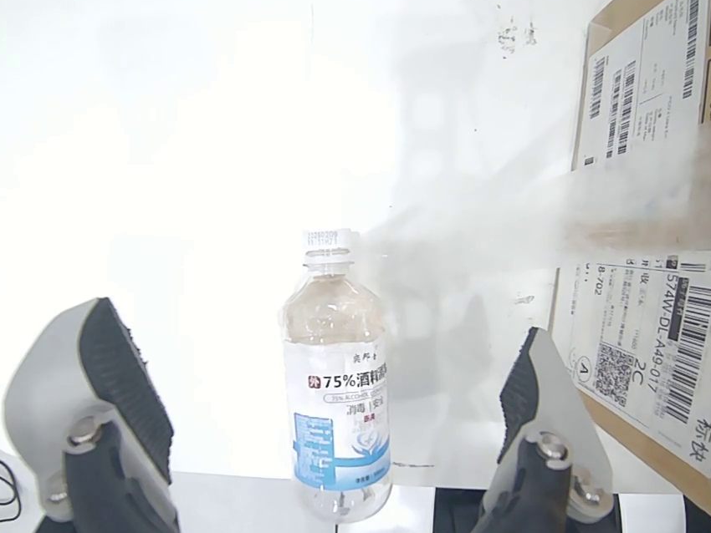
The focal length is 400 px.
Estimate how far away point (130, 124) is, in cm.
26.3
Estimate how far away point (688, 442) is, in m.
0.154
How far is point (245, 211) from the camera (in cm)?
27.2
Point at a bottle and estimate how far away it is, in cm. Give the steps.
Pixel: (331, 322)
Opposite edges: (329, 229), (343, 522)
Span in pixels = sqrt((343 - 329)^2 + (522 - 229)^2) = 293 px
True span: about 17.2 cm
Depth = focal length * true span / span in pixels = 400 * 17.2 / 293 = 23.5 cm
